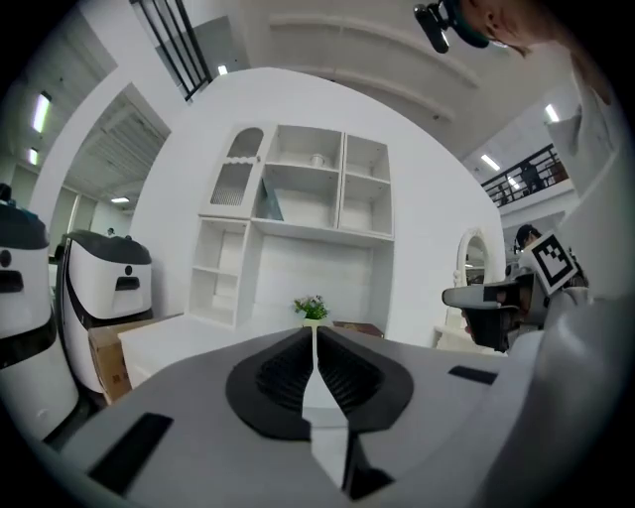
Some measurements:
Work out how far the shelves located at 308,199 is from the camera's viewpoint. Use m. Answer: About 0.92 metres.
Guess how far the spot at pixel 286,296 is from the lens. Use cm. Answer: Maybe 85 centimetres.
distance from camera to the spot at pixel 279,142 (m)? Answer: About 0.83 metres from the camera.
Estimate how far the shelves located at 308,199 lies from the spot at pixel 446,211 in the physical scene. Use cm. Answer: Close to 117 centimetres.
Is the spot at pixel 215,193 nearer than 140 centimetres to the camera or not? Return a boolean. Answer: true
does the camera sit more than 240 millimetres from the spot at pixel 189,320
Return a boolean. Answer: true
